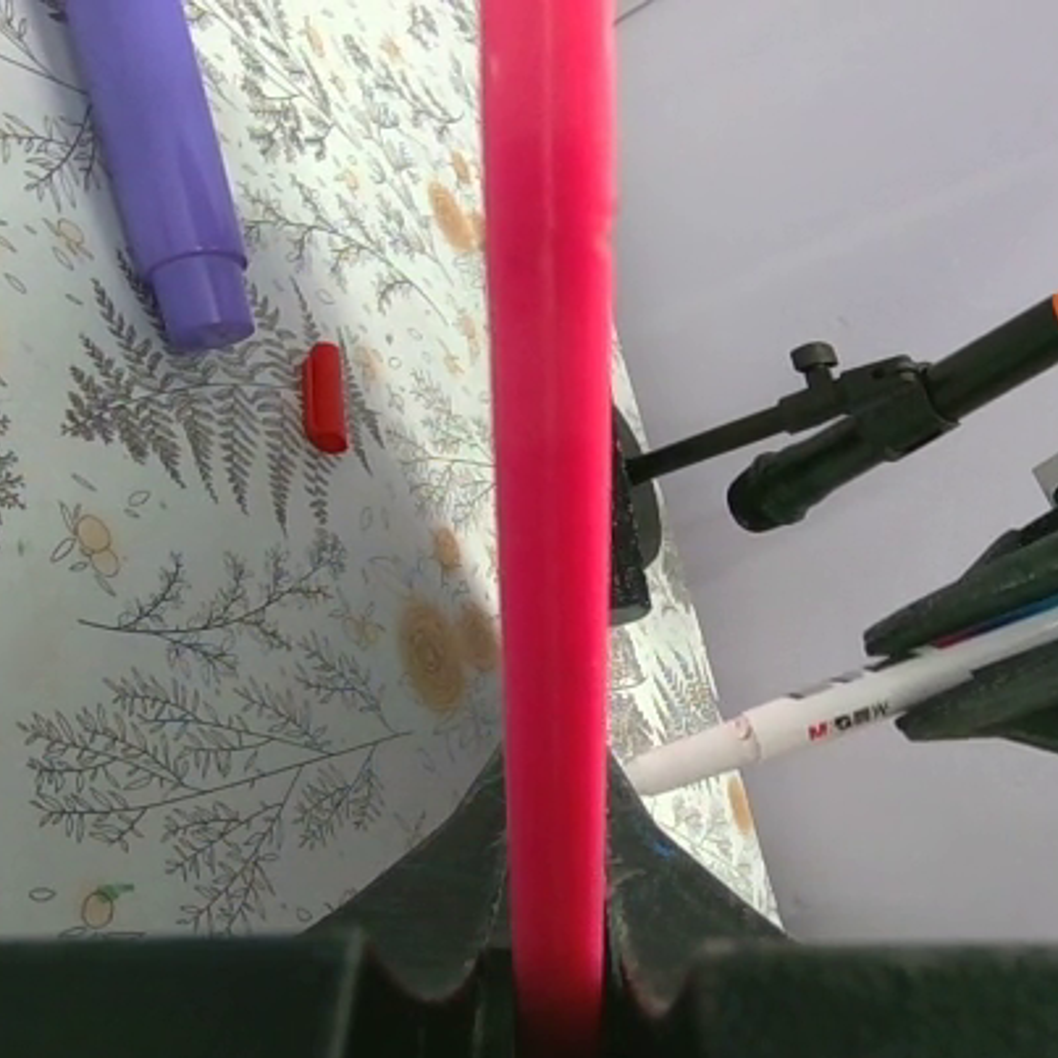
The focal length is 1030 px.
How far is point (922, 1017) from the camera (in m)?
0.033
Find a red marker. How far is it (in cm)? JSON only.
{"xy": [318, 379], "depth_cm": 36.4}
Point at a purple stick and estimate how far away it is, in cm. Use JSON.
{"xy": [132, 45], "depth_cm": 28.8}
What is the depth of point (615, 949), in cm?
7.6
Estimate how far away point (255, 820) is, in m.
0.283
